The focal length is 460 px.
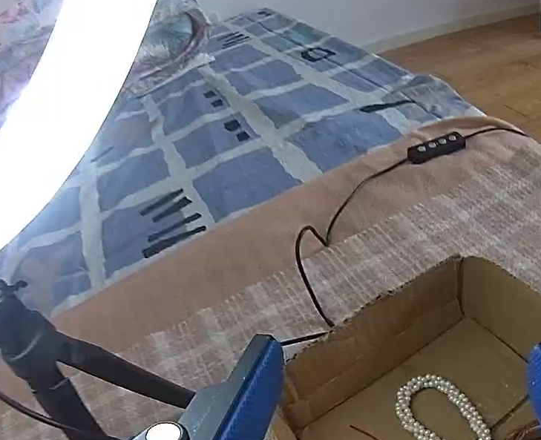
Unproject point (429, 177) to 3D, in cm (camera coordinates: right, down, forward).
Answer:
(16.2, -4.4, 44.9)

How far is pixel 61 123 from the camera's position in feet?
0.464

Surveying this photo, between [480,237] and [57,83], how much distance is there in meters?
0.349

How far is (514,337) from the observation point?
26.4 centimetres

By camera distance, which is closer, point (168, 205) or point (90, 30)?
point (90, 30)

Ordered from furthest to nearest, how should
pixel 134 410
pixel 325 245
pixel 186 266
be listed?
pixel 186 266, pixel 325 245, pixel 134 410

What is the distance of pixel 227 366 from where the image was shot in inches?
13.61

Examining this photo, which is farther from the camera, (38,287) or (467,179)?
(38,287)

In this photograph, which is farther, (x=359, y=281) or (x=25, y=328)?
(x=359, y=281)

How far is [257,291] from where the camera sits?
397mm

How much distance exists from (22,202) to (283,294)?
26.6 cm

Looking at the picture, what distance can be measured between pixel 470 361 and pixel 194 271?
268 millimetres

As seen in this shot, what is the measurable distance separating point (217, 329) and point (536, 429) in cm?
25.8

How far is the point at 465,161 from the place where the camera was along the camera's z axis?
0.452m

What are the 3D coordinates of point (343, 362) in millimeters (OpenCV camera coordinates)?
(44, 89, 276)

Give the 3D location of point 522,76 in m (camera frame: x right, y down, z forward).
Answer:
(0.783, -0.477, 1.253)

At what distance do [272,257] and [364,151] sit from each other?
0.200 meters

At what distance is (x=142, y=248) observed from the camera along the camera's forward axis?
0.529 m

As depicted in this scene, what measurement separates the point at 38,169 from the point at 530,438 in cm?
28.6

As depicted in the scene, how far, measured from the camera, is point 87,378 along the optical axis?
37.5 cm

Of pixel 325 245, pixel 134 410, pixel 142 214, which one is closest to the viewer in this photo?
pixel 134 410

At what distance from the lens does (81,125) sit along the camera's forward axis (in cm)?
14.5

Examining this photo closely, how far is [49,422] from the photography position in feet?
0.627
